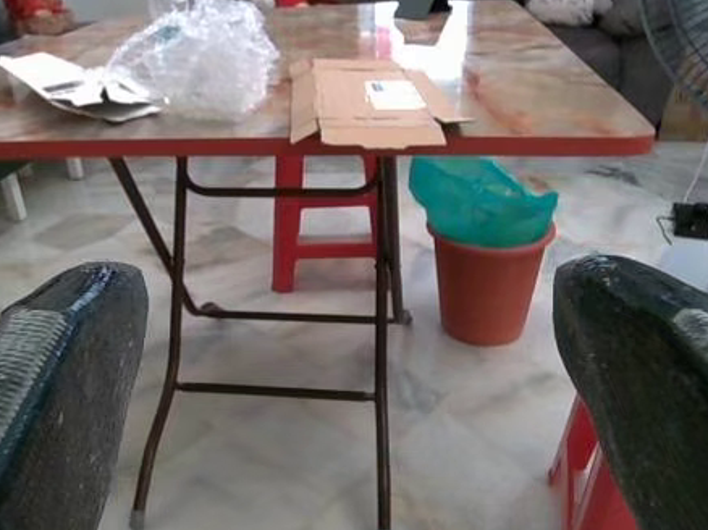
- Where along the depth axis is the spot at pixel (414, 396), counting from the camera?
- About 54.1 inches.
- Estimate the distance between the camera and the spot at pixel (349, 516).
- About 44.2 inches.
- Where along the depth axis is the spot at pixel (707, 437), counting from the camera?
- About 2.7 inches.
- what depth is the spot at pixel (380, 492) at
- About 42.3 inches.
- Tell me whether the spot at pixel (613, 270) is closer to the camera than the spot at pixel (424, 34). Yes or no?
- Yes.
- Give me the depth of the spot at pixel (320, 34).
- About 41.0 inches.
